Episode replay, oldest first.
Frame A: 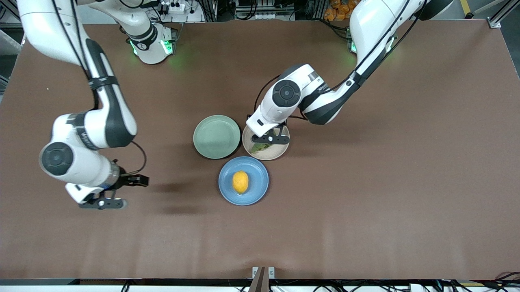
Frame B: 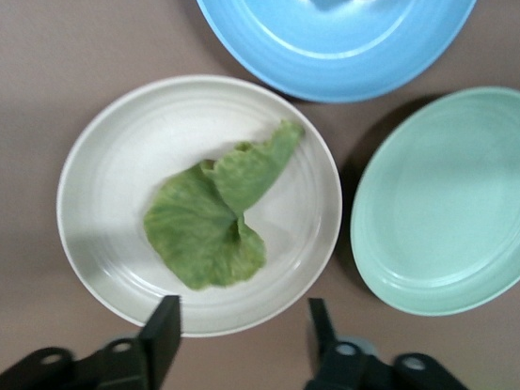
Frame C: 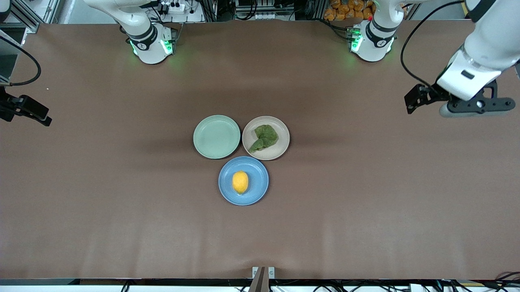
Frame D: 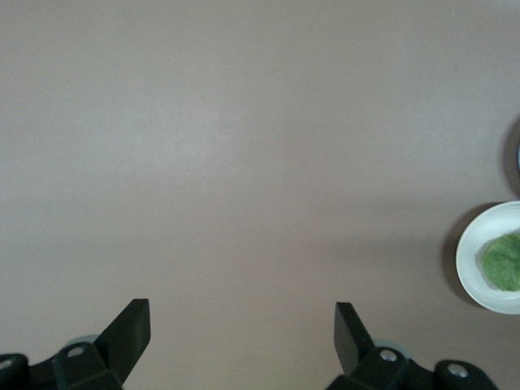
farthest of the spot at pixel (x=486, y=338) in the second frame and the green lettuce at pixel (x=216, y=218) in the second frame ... The spot at pixel (x=486, y=338) in the second frame.
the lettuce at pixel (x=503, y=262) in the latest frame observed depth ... 54.5 cm.
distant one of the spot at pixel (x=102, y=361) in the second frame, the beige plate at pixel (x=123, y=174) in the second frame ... The beige plate at pixel (x=123, y=174) in the second frame.
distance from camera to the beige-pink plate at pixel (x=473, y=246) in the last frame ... 55.3 cm.
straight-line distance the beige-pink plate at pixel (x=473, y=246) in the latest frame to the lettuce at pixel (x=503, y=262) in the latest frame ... 5.4 cm.
